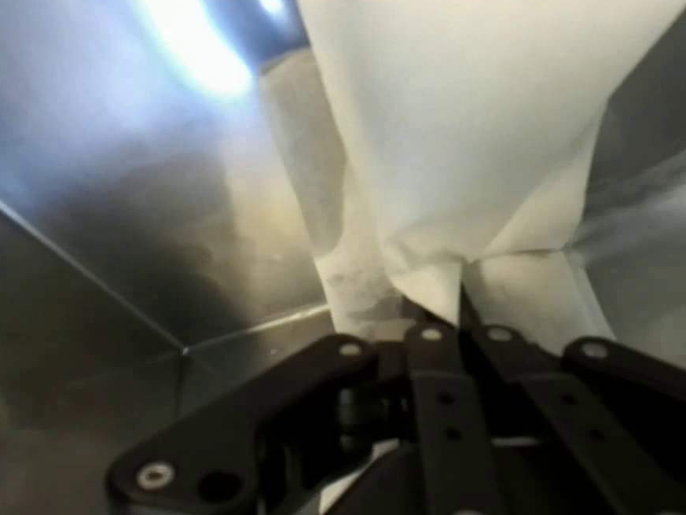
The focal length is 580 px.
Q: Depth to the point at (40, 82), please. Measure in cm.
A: 12.5 cm
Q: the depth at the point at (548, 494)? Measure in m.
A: 0.086 m
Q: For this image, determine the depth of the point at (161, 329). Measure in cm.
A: 20.3 cm
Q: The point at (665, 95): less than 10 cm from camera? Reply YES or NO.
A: NO
